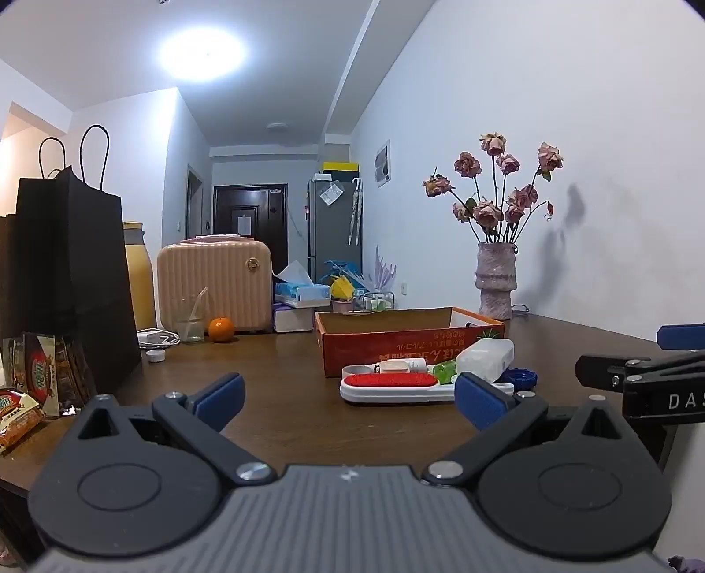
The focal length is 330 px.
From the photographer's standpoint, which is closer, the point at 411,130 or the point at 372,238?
the point at 411,130

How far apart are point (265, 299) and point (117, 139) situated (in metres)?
3.025

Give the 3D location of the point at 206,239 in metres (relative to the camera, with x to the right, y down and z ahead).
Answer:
(-0.391, -0.149, 0.823)

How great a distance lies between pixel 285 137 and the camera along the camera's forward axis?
427.7 cm

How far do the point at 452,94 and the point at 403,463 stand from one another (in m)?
1.766

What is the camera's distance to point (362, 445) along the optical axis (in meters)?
0.308

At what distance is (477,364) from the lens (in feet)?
1.368

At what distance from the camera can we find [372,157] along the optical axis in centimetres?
299.6

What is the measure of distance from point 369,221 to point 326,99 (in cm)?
153.0

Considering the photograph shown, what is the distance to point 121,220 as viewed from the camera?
510 millimetres

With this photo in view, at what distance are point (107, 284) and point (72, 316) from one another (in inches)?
5.47

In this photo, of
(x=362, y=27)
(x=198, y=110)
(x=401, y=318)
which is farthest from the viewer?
(x=198, y=110)

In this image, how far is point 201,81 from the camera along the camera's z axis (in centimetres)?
248.8

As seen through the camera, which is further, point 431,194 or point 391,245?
point 391,245

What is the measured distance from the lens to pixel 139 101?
2.380 m

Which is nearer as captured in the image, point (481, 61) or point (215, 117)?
point (481, 61)

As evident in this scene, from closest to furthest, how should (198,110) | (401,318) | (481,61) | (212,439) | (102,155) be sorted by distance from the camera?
(212,439)
(401,318)
(481,61)
(102,155)
(198,110)

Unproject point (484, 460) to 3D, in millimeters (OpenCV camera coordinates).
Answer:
(29, 37, 62)

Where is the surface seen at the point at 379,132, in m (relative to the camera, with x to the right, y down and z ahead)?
(0.255, -1.476, 2.750)

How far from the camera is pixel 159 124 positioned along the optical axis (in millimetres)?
2476

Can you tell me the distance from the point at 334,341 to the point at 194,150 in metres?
4.048

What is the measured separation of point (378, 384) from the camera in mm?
404

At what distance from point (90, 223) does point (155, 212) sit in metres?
2.673
